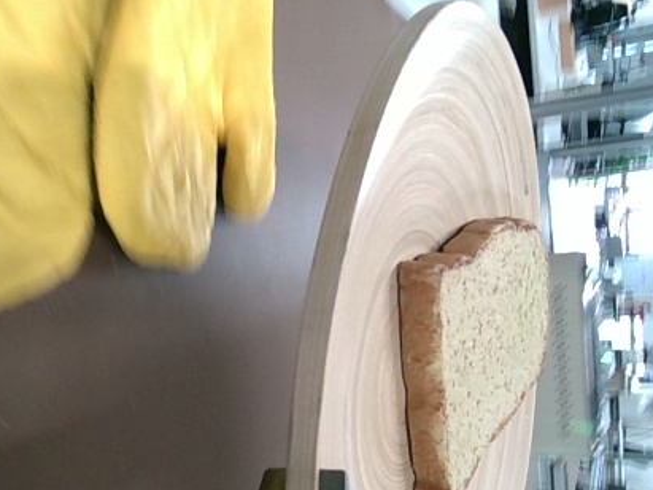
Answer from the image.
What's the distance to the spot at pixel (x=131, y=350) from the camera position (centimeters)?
Around 29.7 centimeters.

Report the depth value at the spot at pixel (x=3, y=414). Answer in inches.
Around 9.2 inches.

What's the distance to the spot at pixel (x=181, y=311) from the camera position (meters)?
Around 0.333 meters.

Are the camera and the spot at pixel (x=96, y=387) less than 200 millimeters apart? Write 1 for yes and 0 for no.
0

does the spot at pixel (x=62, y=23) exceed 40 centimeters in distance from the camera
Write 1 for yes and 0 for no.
0

